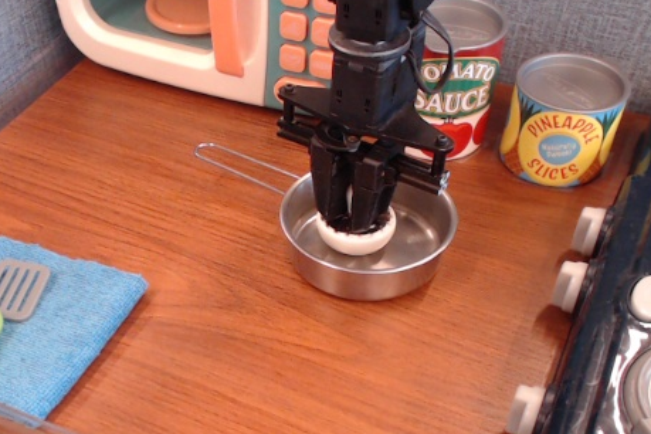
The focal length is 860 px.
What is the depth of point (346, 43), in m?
0.412
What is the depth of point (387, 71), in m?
0.420
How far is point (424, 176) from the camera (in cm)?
44.2
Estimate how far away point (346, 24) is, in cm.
41.1
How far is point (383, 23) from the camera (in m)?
0.401
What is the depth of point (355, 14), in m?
0.405
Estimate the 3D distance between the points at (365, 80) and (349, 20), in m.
0.030
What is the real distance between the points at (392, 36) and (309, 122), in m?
0.083
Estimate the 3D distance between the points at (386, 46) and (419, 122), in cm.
5.1
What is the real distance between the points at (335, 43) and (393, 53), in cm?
2.8
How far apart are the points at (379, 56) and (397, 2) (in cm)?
2.5
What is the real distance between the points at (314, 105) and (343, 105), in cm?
2.3
